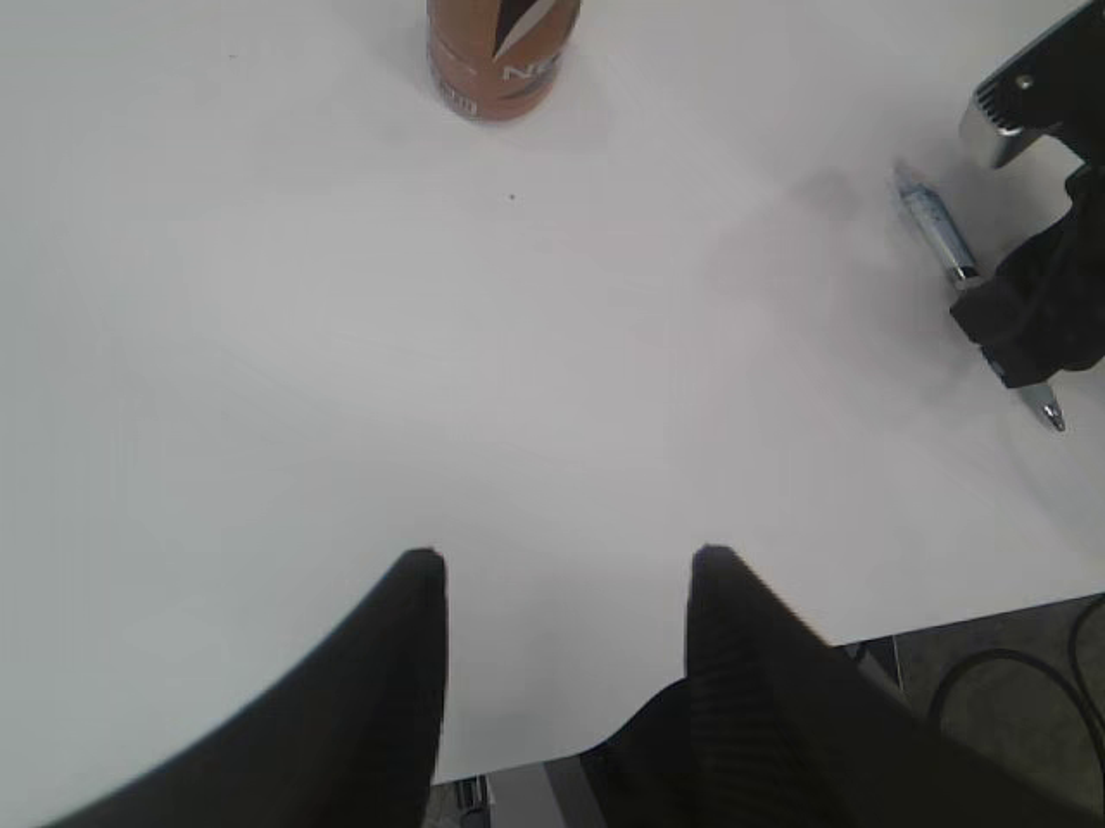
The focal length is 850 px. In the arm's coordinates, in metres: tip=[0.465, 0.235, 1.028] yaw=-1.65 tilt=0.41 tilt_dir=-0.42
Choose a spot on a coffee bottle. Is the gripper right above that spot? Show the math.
Coffee bottle: at (503, 57)
Where the gripper would land: (474, 468)
Error right in the picture ≈ 0.006 m
Error up in the picture ≈ 0.154 m
Picture right, in the arm's axes = (cos(yaw), sin(yaw)) = (cos(-1.65), sin(-1.65)) = (-0.079, -0.997)
Picture up, in the arm's axes = (-sin(yaw), cos(yaw)) = (0.997, -0.079)
Move = error right · picture right + error up · picture up = 0.006 · (-0.079, -0.997) + 0.154 · (0.997, -0.079) = (0.153, -0.018) m
Target = tip + move = (0.465, 0.235) + (0.153, -0.018) = (0.618, 0.217) m
Length of the move = √(0.153² + (-0.018)²) = 0.154 m
Lined up (within 0.02 m)? 0.154 ≥ 0.02, so no
